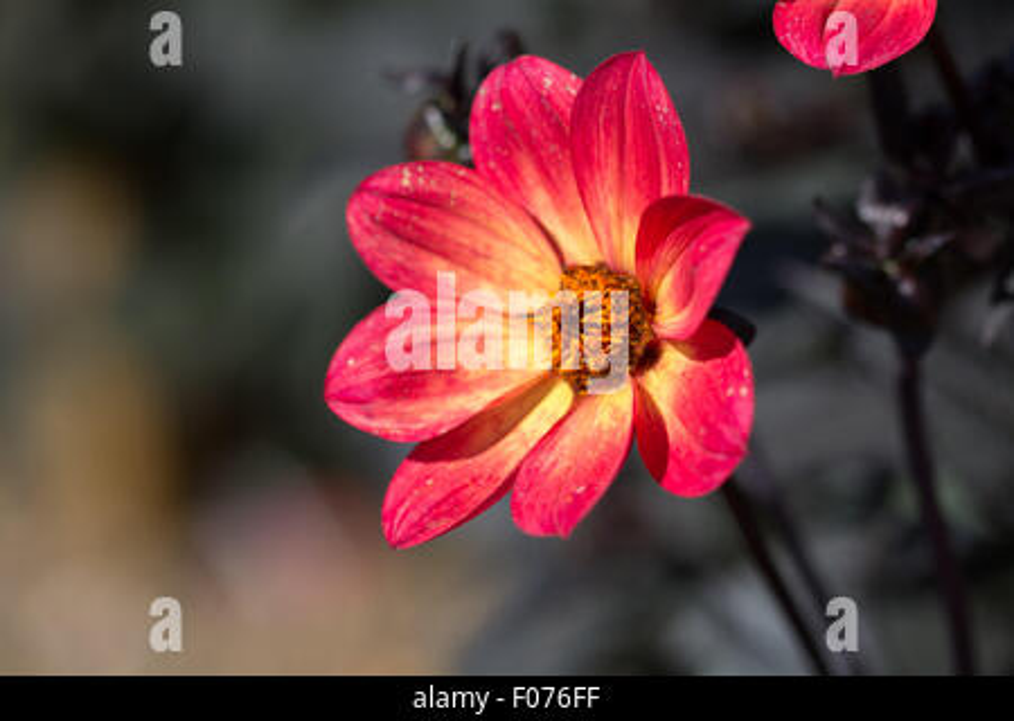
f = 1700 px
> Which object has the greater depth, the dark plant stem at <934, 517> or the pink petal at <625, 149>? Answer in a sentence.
Of the two, the dark plant stem at <934, 517> and the pink petal at <625, 149>, the farther is the dark plant stem.
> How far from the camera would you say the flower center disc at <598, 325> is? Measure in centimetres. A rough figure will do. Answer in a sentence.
The flower center disc at <598, 325> lies at roughly 31 centimetres from the camera.
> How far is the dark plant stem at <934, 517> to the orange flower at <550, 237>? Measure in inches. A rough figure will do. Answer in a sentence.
In the real scene, the dark plant stem at <934, 517> and the orange flower at <550, 237> are separated by 4 inches, point to point.
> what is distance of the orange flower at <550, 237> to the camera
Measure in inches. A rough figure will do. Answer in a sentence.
The range from the camera to the orange flower at <550, 237> is 12 inches.
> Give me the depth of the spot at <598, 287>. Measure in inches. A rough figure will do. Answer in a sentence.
The spot at <598, 287> has a depth from the camera of 12 inches.
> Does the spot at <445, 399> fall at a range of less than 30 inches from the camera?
Yes
